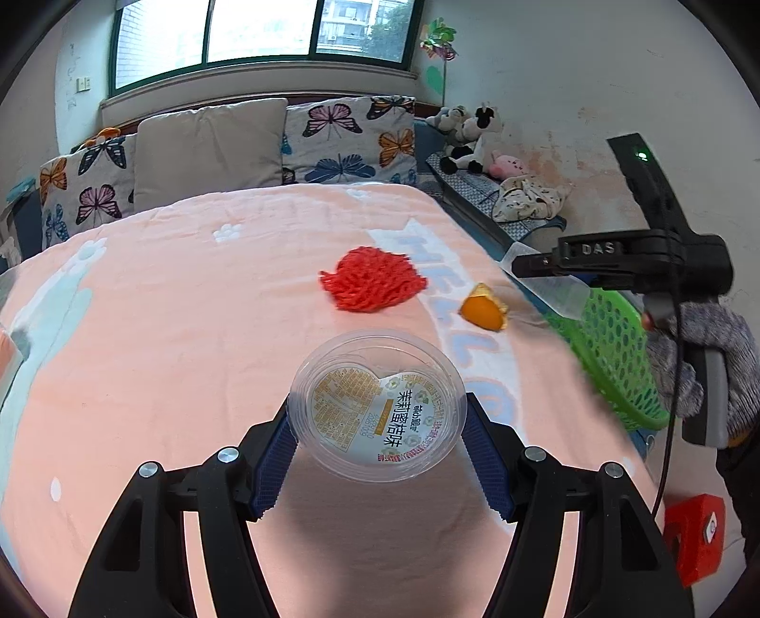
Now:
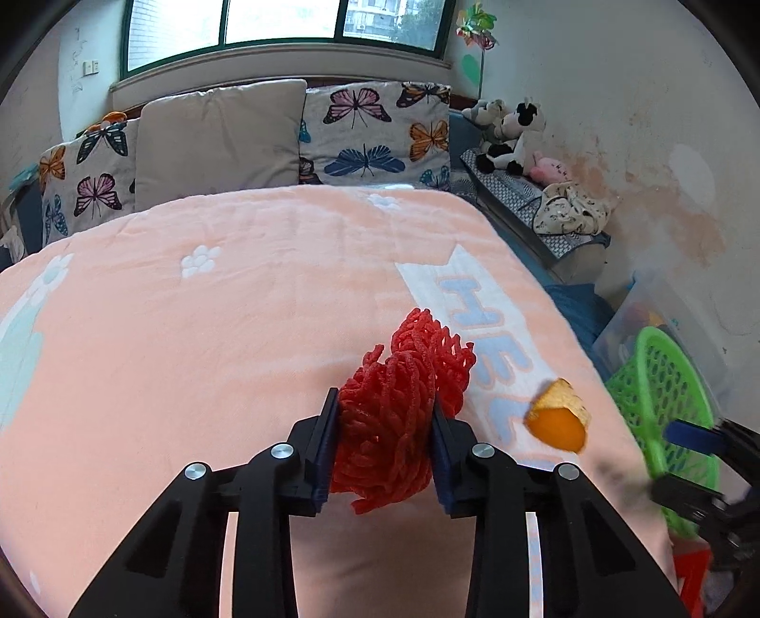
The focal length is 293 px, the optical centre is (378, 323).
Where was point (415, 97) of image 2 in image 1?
[383, 109]
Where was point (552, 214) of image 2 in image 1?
[508, 204]
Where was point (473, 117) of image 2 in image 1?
[436, 124]
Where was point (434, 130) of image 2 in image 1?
[401, 138]
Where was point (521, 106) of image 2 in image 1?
[479, 110]
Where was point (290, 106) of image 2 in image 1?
[273, 122]
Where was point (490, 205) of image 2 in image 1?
[455, 202]
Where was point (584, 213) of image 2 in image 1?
[538, 200]
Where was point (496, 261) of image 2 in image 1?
[441, 227]
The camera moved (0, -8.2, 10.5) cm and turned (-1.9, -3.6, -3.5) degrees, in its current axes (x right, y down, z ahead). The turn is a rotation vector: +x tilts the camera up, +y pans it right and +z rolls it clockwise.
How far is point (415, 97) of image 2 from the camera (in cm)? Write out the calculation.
Same point in image 1: (383, 109)
Lens distortion: too large to triangulate
Depth ≈ 78.6 cm
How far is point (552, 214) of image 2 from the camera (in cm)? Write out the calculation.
Same point in image 1: (508, 204)
Lens distortion: too large to triangulate
Depth ≈ 75.1 cm
